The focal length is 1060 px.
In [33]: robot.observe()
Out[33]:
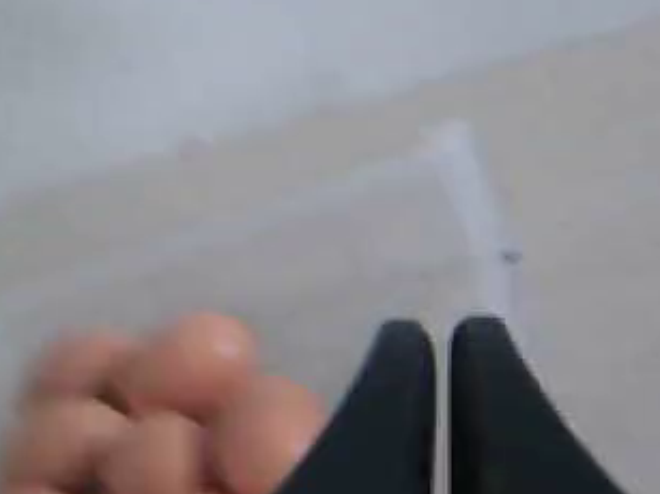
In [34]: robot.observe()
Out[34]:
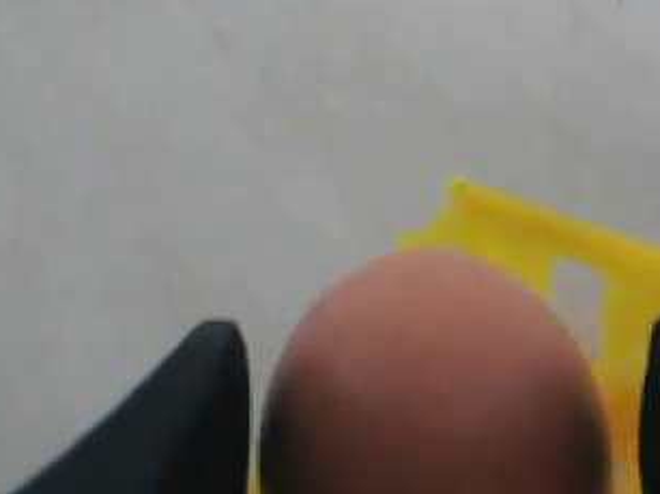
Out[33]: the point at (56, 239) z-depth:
0.701 m
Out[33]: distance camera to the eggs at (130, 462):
0.415 m
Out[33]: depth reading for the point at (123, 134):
0.735 m
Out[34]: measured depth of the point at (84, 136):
0.241 m
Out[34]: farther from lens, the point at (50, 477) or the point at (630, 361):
the point at (630, 361)
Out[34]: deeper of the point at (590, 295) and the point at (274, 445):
the point at (590, 295)
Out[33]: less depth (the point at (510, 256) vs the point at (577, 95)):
the point at (510, 256)
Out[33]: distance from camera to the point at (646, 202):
0.499 m
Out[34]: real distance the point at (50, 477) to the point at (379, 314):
0.038 m
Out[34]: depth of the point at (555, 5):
0.243 m
